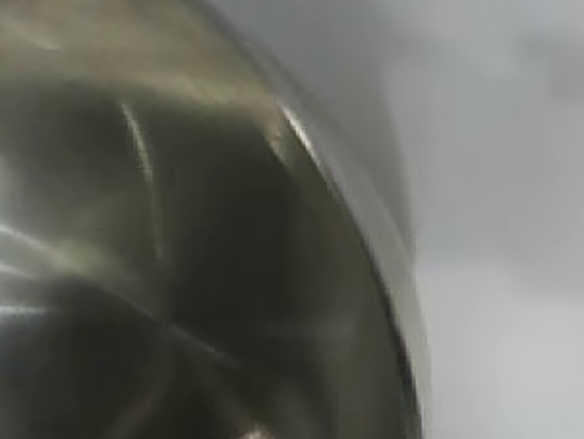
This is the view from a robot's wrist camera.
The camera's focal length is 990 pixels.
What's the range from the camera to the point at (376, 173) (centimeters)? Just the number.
24.1
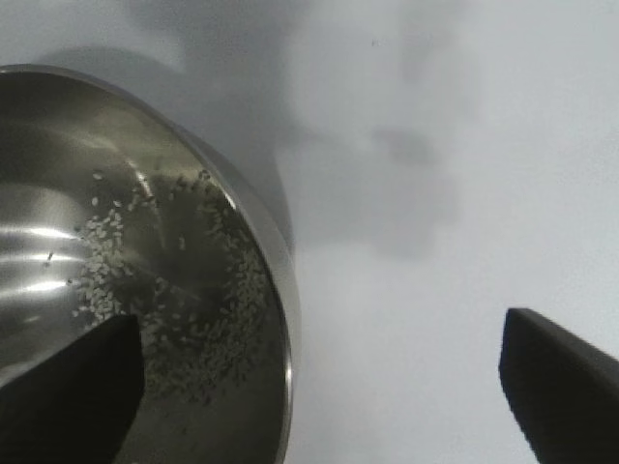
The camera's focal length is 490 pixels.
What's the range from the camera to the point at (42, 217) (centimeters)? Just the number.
24.3
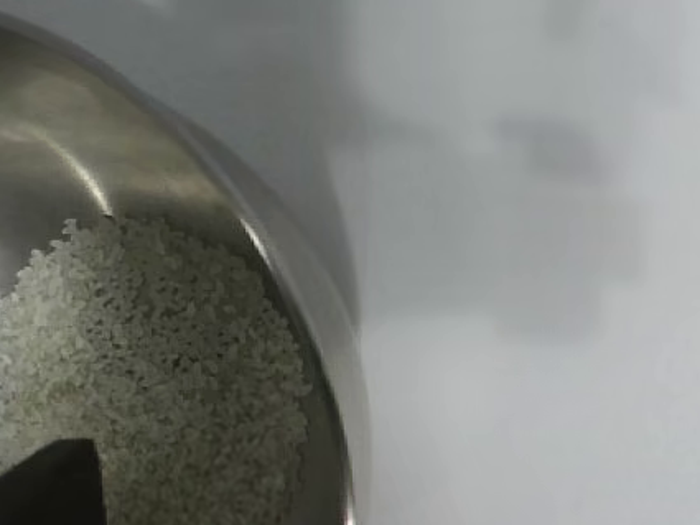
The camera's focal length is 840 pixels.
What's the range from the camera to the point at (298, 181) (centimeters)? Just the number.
24.5
